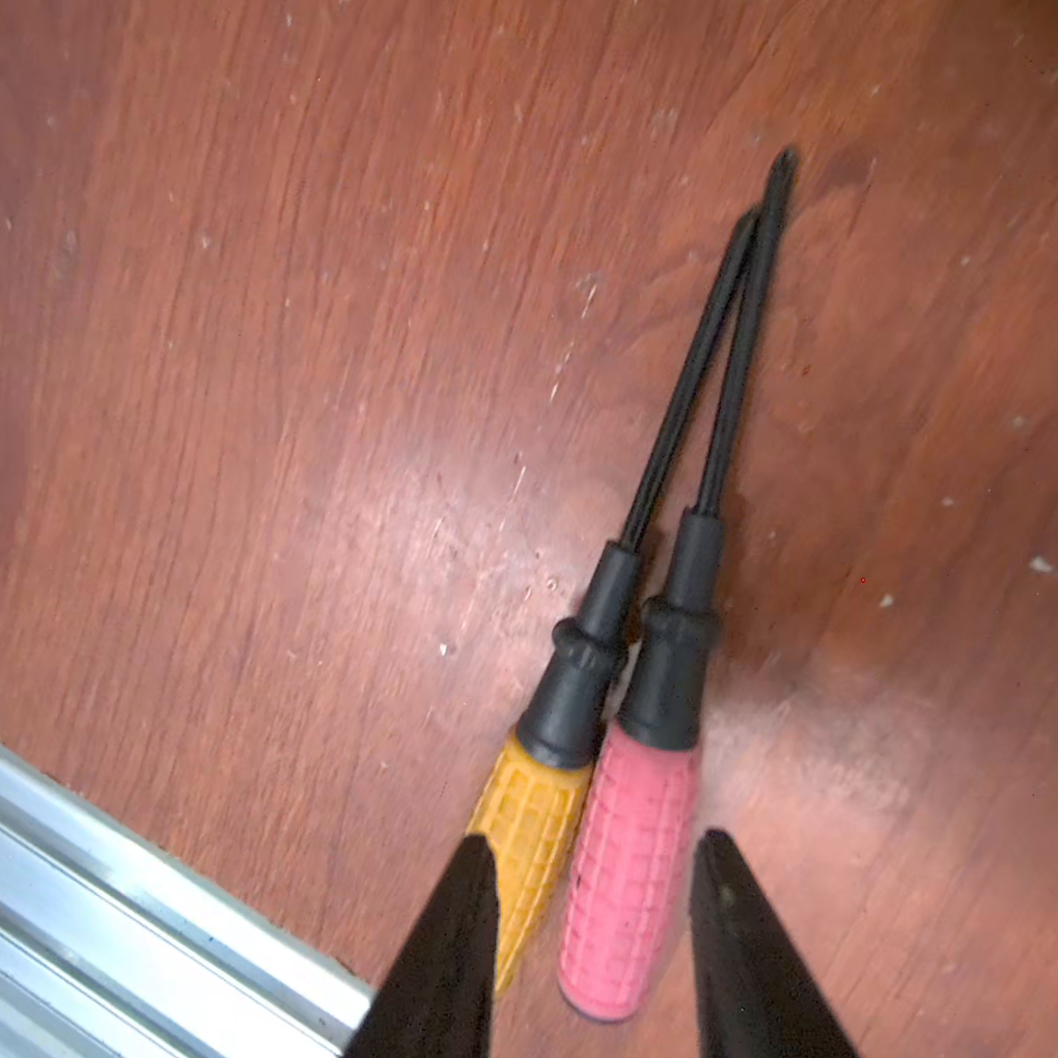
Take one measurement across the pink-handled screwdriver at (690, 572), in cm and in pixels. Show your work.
Actual size ≈ 15.8 cm
Edges: (596, 1018), (779, 157)
Size in pixels = sqrt((779 - 596)^2 + (1018 - 157)^2) = 880 px
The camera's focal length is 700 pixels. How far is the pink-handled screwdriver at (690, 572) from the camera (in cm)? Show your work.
Distance from the camera = focal length * actual size / size in pixels = 700 * 15.8 / 880 = 12.6 cm
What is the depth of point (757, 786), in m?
0.148
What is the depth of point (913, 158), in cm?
12.8
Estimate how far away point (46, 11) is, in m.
0.161
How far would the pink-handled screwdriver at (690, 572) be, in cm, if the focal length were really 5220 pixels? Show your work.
Distance from the camera = focal length * actual size / size in pixels = 5220 * 15.8 / 880 = 93.7 cm
